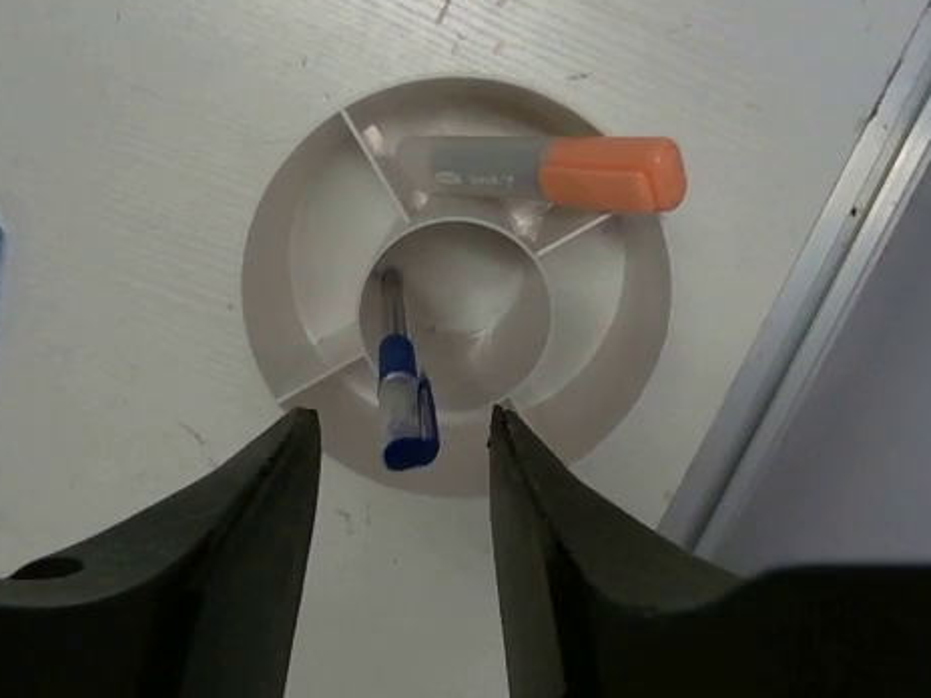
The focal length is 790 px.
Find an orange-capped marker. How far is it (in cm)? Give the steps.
Pixel: (598, 173)
Opposite edges: (540, 137), (540, 199)
Span in the image = 199 − 137 = 62 px
Actual span ≈ 2.0 cm
Depth = focal length × actual span ÷ span in the image = 790 × 2.0 ÷ 62 = 25.5 cm
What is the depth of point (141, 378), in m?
0.378
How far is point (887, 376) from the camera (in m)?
0.354
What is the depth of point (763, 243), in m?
0.354
